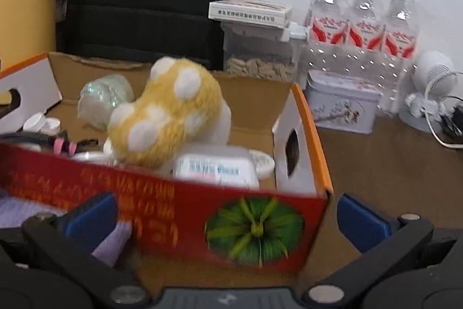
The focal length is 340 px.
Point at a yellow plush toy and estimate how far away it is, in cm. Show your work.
Pixel: (164, 119)
Edges: (109, 142), (220, 87)
Size in pixels = sqrt((220 - 109)**2 + (142 - 87)**2) = 124 px
True size ~ 9.5 cm
Depth = focal length * true size / size in pixels = 340 * 9.5 / 124 = 26.0 cm
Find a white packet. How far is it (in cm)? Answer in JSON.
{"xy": [214, 170], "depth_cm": 23.8}
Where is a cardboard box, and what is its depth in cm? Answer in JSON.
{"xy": [155, 196], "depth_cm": 18.7}
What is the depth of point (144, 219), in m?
0.20
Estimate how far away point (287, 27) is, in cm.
42.0
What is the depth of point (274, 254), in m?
0.20
